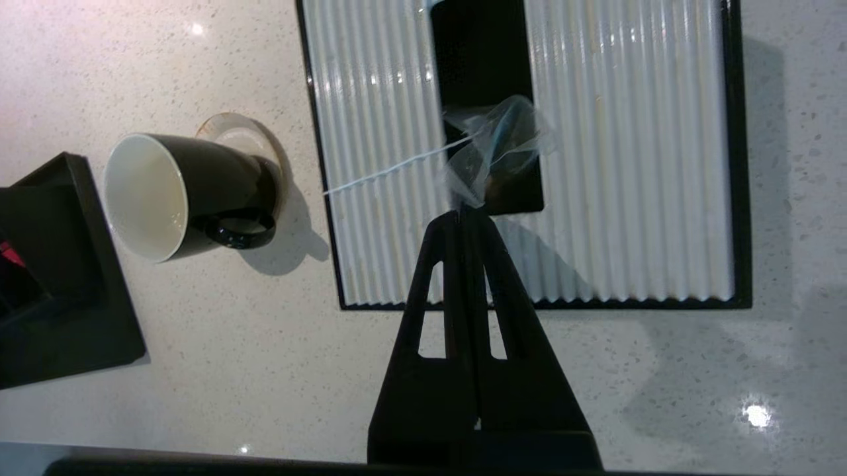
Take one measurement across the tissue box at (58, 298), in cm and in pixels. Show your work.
Real size ≈ 25.9 cm
Opposite edges: (33, 172), (73, 373)
Size in pixels = √((73 - 33)² + (373 - 172)²) = 205 px
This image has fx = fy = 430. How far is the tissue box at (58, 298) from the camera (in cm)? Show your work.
Distance from the camera = focal length × real size / size in pixels = 430 × 25.9 / 205 = 54.3 cm
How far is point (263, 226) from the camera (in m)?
0.343
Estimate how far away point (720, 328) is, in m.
0.246
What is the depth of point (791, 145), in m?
0.221
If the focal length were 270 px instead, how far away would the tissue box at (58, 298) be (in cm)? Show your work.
Distance from the camera = focal length × real size / size in pixels = 270 × 25.9 / 205 = 34.1 cm
